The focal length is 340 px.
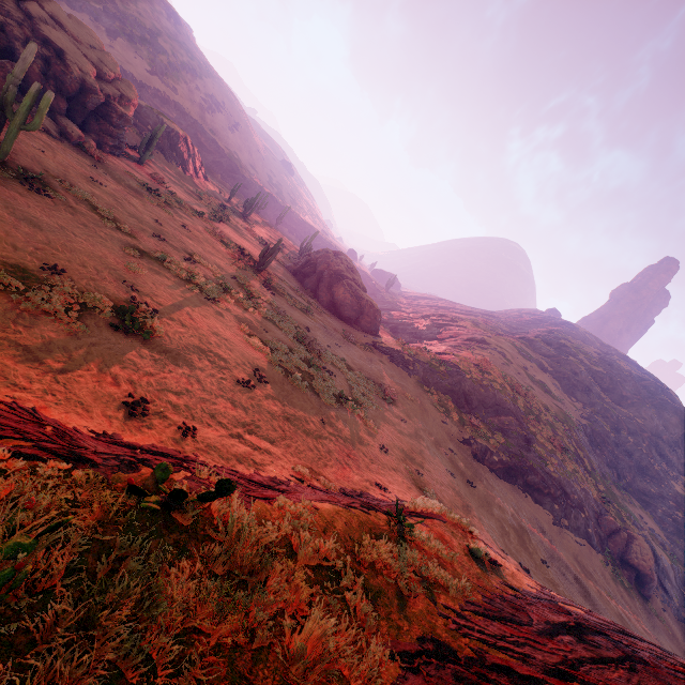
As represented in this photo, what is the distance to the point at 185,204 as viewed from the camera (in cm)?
2625

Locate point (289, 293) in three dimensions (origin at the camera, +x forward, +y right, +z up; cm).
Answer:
(2678, -414, 381)

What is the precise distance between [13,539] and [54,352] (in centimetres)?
640

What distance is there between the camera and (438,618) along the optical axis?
14.3 feet

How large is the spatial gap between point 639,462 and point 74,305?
195ft

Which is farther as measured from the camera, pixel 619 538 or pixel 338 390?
pixel 619 538

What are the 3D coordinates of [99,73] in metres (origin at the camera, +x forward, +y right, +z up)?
(21.66, -15.40, 17.02)

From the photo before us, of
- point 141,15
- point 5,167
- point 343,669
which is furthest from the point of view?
point 141,15

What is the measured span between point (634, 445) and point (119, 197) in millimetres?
61256

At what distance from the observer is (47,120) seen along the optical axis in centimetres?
1762

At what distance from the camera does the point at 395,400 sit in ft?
75.0

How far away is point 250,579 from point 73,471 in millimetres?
1755

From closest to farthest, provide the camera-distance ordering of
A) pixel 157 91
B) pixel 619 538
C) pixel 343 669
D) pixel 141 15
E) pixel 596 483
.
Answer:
1. pixel 343 669
2. pixel 619 538
3. pixel 596 483
4. pixel 157 91
5. pixel 141 15

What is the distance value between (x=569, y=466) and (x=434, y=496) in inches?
909

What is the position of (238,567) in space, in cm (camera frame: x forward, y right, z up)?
(310, -95, -204)

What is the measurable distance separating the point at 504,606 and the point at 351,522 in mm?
2831

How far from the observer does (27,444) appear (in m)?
3.27

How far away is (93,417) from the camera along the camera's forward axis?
20.7 ft

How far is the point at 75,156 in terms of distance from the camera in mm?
17328

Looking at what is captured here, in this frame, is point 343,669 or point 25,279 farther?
point 25,279

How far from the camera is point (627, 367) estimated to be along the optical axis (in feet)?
205

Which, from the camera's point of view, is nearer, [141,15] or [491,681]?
[491,681]

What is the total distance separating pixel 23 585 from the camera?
6.55 feet
